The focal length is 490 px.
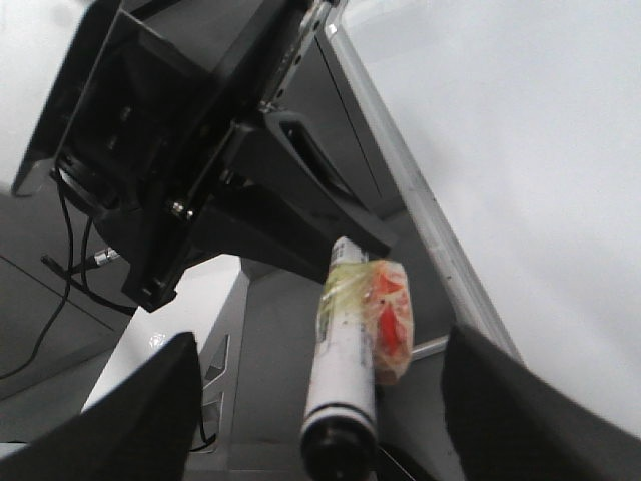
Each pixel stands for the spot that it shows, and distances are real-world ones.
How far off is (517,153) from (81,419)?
0.720 ft

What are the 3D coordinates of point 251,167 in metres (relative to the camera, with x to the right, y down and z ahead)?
(-0.027, -0.023, 0.181)

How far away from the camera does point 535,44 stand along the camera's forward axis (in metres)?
0.259

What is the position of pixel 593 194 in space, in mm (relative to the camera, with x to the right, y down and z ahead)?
(111, -14, 203)

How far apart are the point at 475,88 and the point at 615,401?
0.175m

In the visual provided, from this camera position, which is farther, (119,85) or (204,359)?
(204,359)

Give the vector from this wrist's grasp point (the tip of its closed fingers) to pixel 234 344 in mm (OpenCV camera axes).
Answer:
(-92, 84, 381)

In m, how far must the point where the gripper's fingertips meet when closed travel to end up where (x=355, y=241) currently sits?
0.072

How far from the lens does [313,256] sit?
0.625 feet

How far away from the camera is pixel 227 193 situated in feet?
0.640

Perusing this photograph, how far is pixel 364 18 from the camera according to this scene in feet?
1.329

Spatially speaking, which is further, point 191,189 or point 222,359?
point 222,359

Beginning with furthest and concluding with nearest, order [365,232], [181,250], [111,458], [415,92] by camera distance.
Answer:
[415,92] > [181,250] > [365,232] > [111,458]

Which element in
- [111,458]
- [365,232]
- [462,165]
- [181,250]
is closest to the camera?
[111,458]

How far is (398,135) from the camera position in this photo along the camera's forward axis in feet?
1.063

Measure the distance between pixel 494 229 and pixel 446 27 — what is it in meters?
0.157

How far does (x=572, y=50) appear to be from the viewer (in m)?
0.238

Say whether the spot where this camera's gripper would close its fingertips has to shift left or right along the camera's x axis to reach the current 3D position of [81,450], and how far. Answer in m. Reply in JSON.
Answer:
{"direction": "left", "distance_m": 0.034}

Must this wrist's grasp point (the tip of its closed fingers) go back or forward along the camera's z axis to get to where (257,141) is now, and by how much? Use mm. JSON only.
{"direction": "forward", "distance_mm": 58}

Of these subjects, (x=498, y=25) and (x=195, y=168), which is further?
(x=498, y=25)

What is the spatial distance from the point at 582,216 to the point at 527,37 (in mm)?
115

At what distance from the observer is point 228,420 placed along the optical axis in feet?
1.795

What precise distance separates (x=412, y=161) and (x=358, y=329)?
206 mm

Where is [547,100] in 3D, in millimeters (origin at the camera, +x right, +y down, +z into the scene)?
(107, -62, 238)

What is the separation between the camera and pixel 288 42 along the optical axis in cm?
19.0

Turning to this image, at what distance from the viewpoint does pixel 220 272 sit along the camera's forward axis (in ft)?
1.524

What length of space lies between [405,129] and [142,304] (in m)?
0.192
